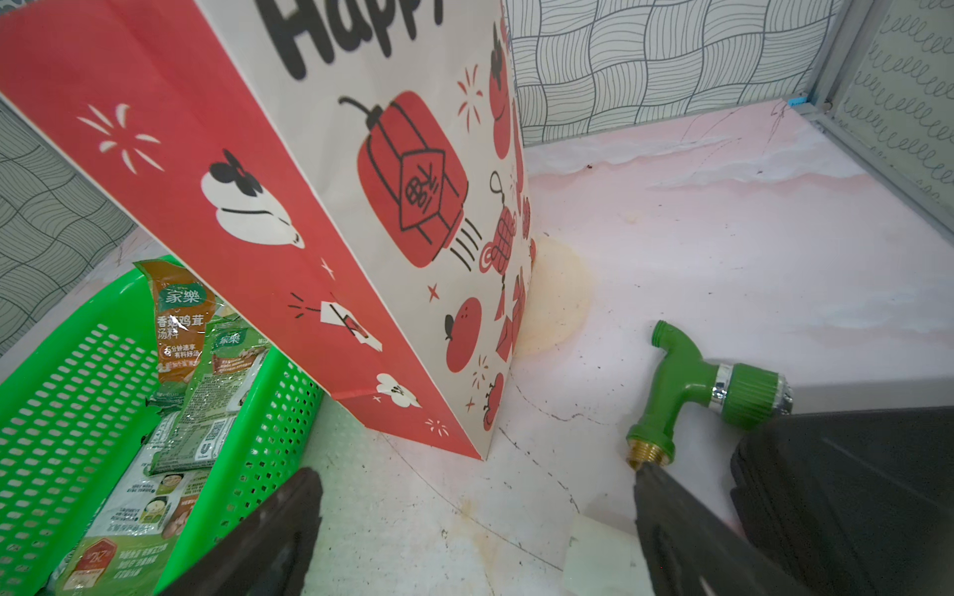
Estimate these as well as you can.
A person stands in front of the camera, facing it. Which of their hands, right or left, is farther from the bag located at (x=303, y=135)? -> left
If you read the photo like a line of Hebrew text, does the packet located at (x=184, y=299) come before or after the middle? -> after
